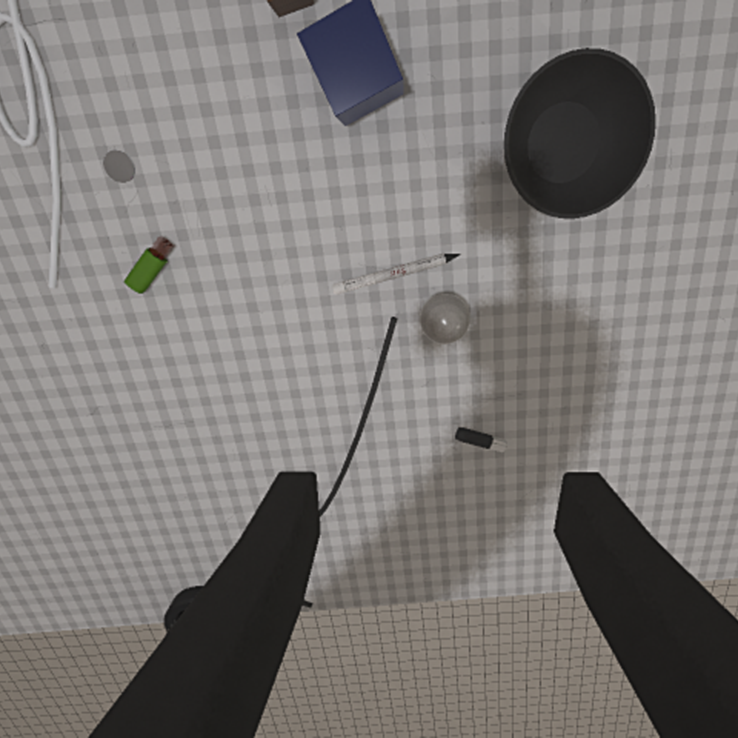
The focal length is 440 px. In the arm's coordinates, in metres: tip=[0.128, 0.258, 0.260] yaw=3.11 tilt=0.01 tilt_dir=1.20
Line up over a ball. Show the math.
Ball: pixel (445, 319)
Where the gripper would land: (415, 283)
Error right in the image ≈ 0.023 m
Error up in the image ≈ -0.019 m
Image right, in the arm's axes = (cos(yaw), sin(yaw)) = (cos(3.11), sin(3.11)) = (-1.000, 0.032)
Image up, in the arm's axes = (-sin(yaw), cos(yaw)) = (-0.032, -1.000)
Move = error right × image right + error up × image up = 0.023 × (-1.000, 0.032) + (-0.019) × (-0.032, -1.000) = (-0.022, 0.020) m
Goal = tip + move = (0.128, 0.258) + (-0.022, 0.020) = (0.106, 0.278) m
Distance to move = √((-0.022)² + 0.020²) = 0.030 m
Lined up before moving (within 0.02 m)? 0.030 ≥ 0.02, so no
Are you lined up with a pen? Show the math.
Pen: pixel (392, 272)
Where the gripper would land: (415, 283)
Error right in the image ≈ -0.020 m
Error up in the image ≈ 0.010 m
Image right, in the arm's axes = (cos(yaw), sin(yaw)) = (cos(3.11), sin(3.11)) = (-1.000, 0.032)
Image up, in the arm's axes = (-sin(yaw), cos(yaw)) = (-0.032, -1.000)
Move = error right × image right + error up × image up = -0.020 × (-1.000, 0.032) + 0.010 × (-0.032, -1.000) = (0.020, -0.011) m
Goal = tip + move = (0.128, 0.258) + (0.020, -0.011) = (0.148, 0.247) m
Distance to move = √(0.020² + (-0.011)²) = 0.023 m
Lined up (within 0.02 m)? 0.023 ≥ 0.02, so no
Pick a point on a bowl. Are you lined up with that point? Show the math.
Bowl: pixel (580, 132)
Where the gripper would land: (415, 283)
Error right in the image ≈ 0.123 m
Error up in the image ≈ 0.119 m
Image right, in the arm's axes = (cos(yaw), sin(yaw)) = (cos(3.11), sin(3.11)) = (-1.000, 0.032)
Image up, in the arm's axes = (-sin(yaw), cos(yaw)) = (-0.032, -1.000)
Move = error right × image right + error up × image up = 0.123 × (-1.000, 0.032) + 0.119 × (-0.032, -1.000) = (-0.127, -0.115) m
Goal = tip + move = (0.128, 0.258) + (-0.127, -0.115) = (0.001, 0.143) m
Distance to move = √((-0.127)² + (-0.115)²) = 0.171 m
Lined up (within 0.02 m)? 0.171 ≥ 0.02, so no
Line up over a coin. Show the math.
Coin: pixel (119, 166)
Where the gripper would land: (415, 283)
Error right in the image ≈ -0.234 m
Error up in the image ≈ 0.088 m
Image right, in the arm's axes = (cos(yaw), sin(yaw)) = (cos(3.11), sin(3.11)) = (-1.000, 0.032)
Image up, in the arm's axes = (-sin(yaw), cos(yaw)) = (-0.032, -1.000)
Move = error right × image right + error up × image up = -0.234 × (-1.000, 0.032) + 0.088 × (-0.032, -1.000) = (0.231, -0.095) m
Goal = tip + move = (0.128, 0.258) + (0.231, -0.095) = (0.359, 0.163) m
Distance to move = √(0.231² + (-0.095)²) = 0.250 m
Lined up before moving (within 0.02 m)? 0.250 ≥ 0.02, so no
